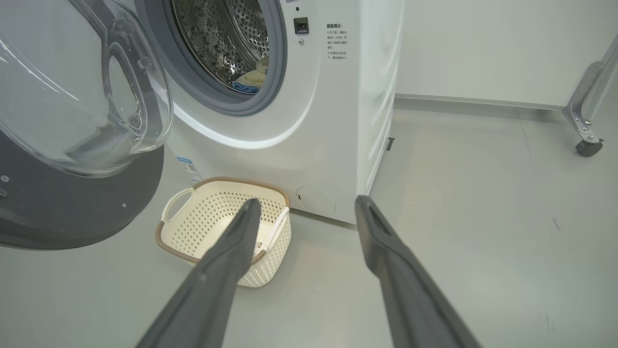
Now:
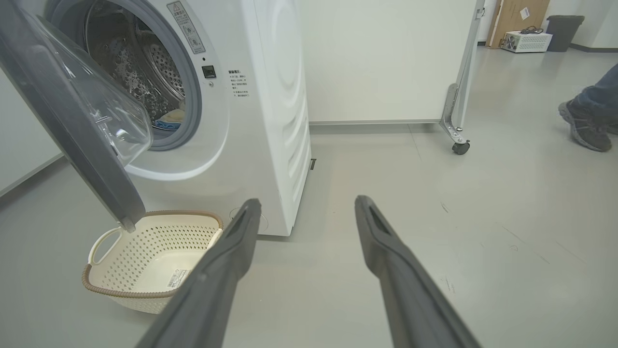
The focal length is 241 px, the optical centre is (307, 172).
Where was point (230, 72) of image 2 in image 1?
[328, 27]
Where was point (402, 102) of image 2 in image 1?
[517, 79]
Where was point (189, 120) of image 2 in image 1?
[270, 83]
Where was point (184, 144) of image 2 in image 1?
[261, 110]
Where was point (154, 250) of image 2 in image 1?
[219, 214]
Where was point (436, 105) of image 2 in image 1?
[565, 88]
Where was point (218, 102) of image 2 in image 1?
[306, 65]
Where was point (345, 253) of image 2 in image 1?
[422, 257]
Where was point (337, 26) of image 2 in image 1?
out of view
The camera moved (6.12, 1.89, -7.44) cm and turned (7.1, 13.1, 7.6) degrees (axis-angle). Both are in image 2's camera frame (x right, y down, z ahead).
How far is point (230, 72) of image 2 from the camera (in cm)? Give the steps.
In image 1: (328, 27)
Lens distortion: small
With the camera's turn undone = (328, 27) rotated by (-7.1, -13.1, -7.6) degrees = (257, 65)
Parallax in x = 257 - 230 = 27 px
Pixels from centre = 257 - 307 = -50 px
Depth = (focal length * move right - pixels from centre * move ahead) / parallax = (241 * 6.12 - (-50) * (-7.44)) / 27 = (1474.92 - 372) / 27 = 1102.92 / 27 = 40.8 cm
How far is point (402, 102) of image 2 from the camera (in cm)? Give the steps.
In image 1: (517, 79)
Lens distortion: too large to triangulate
Depth by eye ≈ 103.7 cm
